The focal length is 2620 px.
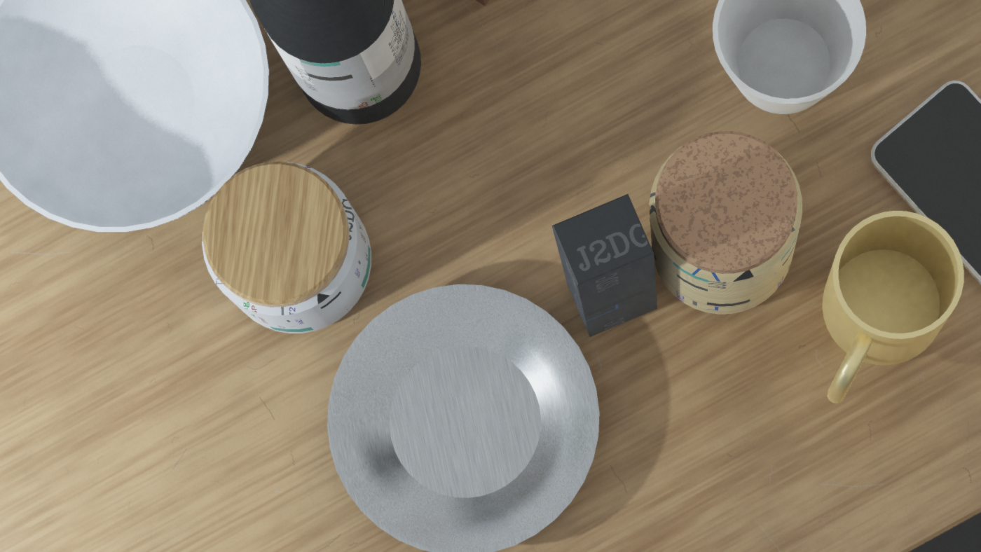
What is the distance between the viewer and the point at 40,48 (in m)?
1.58

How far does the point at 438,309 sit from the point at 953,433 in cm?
30.9

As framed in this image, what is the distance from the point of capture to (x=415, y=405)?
1.54m

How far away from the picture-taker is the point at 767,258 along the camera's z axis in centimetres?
141.0

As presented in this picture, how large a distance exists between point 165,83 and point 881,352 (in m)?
0.46

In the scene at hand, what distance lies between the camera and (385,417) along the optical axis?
5.066ft

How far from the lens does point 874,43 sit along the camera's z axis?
1.57 meters

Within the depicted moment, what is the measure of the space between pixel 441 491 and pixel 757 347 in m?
0.20

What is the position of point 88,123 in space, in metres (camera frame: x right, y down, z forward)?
(-0.244, -0.092, 1.588)

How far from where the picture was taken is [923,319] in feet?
5.03

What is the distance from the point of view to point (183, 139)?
62.29 inches

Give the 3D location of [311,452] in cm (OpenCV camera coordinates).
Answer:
(-10.6, 10.4, 154.9)

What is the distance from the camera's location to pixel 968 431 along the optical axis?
4.998ft

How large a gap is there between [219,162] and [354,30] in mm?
199
